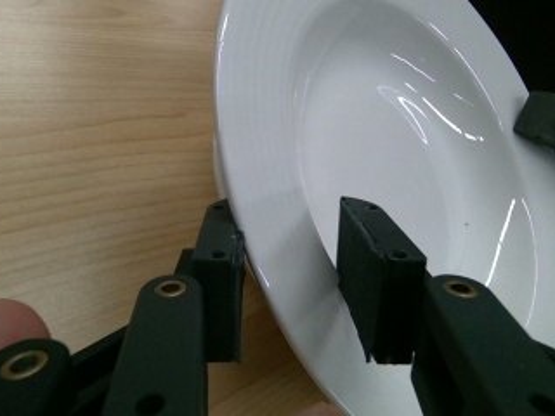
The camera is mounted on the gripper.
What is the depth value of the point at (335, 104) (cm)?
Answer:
about 16.8cm
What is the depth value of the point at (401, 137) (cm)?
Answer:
about 18.6cm
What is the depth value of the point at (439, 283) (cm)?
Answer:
about 7.0cm
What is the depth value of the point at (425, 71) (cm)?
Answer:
about 19.4cm
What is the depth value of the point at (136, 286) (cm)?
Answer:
about 14.2cm
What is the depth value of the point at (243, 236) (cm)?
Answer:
about 8.7cm
